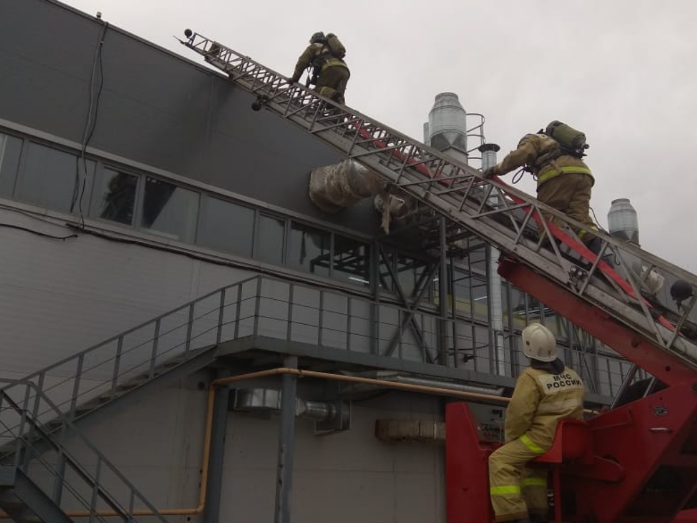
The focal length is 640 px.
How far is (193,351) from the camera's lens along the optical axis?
33.1ft

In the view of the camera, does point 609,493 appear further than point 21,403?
No

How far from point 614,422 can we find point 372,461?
7.56 metres

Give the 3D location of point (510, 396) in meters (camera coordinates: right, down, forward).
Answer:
(3.48, 2.90, 13.65)

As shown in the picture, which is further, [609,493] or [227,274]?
[227,274]

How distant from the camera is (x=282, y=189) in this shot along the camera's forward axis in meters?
13.5

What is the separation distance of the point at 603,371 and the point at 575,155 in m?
12.8

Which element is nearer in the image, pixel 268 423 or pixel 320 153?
pixel 268 423

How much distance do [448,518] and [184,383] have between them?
6.02m

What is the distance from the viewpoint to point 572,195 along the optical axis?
24.2 feet

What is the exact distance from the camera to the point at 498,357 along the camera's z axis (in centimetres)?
1418

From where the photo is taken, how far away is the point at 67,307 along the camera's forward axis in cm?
1028

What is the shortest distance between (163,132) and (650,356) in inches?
378

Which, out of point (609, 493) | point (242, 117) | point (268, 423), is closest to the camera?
point (609, 493)

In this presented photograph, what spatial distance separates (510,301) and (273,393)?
799 cm

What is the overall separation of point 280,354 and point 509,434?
5.58 m

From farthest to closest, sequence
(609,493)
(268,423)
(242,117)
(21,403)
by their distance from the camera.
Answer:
(242,117) > (268,423) > (21,403) > (609,493)

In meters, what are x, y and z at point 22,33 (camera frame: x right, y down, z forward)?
(-5.35, -3.75, 10.97)

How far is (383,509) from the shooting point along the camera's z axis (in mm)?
12248

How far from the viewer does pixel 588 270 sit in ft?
21.0

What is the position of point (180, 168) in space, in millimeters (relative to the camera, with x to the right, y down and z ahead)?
(-3129, -1732, 12255)

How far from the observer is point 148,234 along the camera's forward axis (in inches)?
450

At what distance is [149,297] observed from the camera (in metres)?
11.1
